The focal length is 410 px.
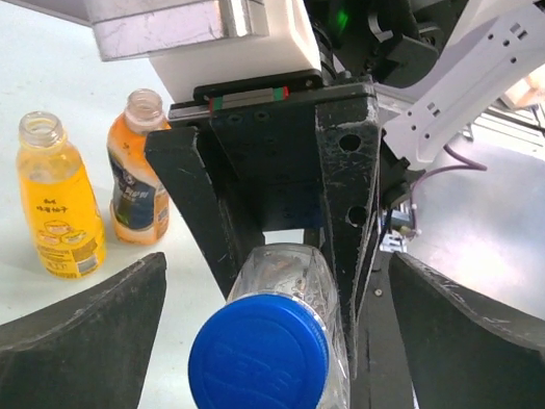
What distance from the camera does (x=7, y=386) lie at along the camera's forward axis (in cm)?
6.8

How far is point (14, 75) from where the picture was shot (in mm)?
582

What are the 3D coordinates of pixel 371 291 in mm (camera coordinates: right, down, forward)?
(135, 119, 546)

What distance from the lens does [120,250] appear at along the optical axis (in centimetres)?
48.8

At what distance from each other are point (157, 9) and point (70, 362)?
0.089 m

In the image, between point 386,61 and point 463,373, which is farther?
point 386,61

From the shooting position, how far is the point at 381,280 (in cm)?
55.9

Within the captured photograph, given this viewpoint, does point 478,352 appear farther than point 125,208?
No

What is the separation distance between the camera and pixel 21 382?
0.235 feet

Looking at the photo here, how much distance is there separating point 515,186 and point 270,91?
0.768m

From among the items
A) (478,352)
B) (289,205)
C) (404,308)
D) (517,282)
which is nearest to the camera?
(478,352)

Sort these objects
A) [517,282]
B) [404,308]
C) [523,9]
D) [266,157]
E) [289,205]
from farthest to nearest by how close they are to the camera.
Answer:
[517,282] > [523,9] > [289,205] > [266,157] > [404,308]

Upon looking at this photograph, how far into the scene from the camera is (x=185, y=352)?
44.8 cm

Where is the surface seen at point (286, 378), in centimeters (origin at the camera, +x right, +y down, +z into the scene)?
(0.3, 3.6, 8.3)

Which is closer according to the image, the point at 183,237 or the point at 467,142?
the point at 183,237

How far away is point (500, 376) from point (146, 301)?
0.342ft

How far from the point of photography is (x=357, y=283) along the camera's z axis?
179 mm

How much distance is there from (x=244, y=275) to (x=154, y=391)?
34.5 centimetres

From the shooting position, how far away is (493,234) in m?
0.677

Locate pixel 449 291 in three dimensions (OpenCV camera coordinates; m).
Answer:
(0.048, 0.024, 0.109)

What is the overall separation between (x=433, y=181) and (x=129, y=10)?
0.677 meters

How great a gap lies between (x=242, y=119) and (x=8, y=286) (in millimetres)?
405

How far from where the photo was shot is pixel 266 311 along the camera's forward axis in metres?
0.085
